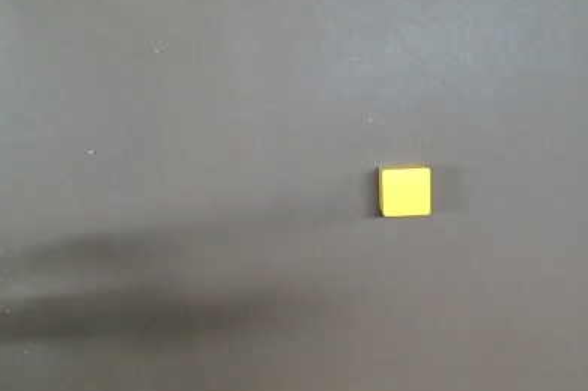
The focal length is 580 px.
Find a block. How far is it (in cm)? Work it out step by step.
Pixel: (403, 191)
Edge pixels: (378, 191), (432, 191)
Size in the image = 432 - 378 = 54 px
Physical size ≈ 5.6 cm
Distance = focal length × physical size / size in the image = 580 × 5.6 / 54 = 60.1 cm
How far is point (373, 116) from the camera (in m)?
0.642
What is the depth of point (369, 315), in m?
0.680
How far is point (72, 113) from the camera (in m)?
0.648
